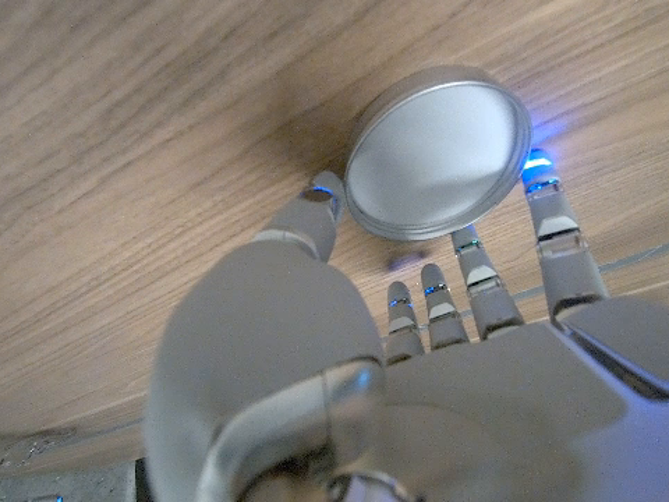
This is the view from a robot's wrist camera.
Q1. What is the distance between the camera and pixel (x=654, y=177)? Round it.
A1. 6 in.

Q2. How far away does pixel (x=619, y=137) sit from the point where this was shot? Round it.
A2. 5 in.

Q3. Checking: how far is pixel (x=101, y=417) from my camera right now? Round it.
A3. 17 in.

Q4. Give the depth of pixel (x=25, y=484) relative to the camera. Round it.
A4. 30 in.

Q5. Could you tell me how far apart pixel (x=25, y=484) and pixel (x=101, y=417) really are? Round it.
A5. 24 in.

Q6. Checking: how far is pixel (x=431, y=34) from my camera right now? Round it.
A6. 4 in.

